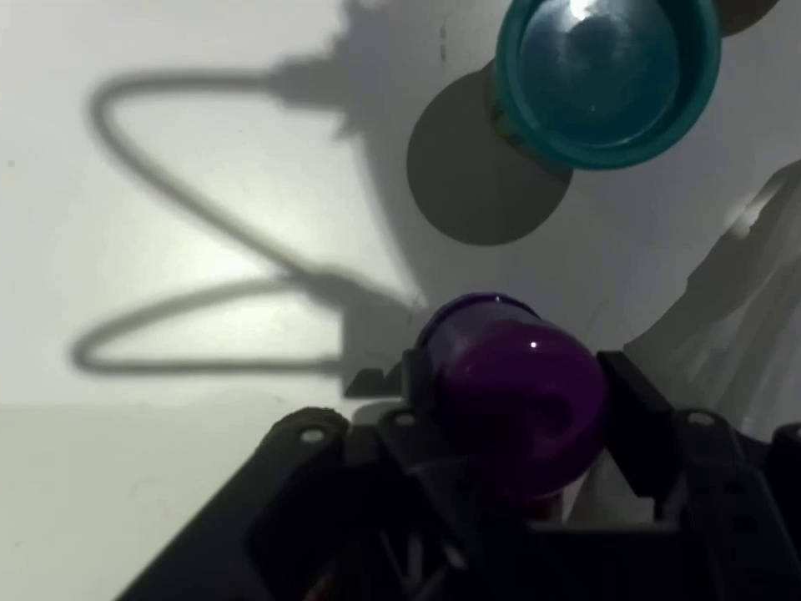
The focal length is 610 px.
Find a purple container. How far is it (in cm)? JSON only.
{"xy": [519, 376], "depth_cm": 14.6}
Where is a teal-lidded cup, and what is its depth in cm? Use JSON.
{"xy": [604, 72], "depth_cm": 14.2}
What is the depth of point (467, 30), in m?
0.189
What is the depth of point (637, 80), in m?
0.143
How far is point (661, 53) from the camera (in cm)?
14.2
